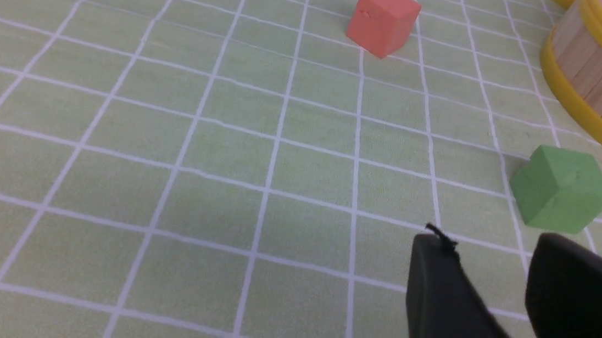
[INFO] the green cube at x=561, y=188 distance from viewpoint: 26.4 centimetres.
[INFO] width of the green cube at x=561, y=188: 5.4 centimetres.
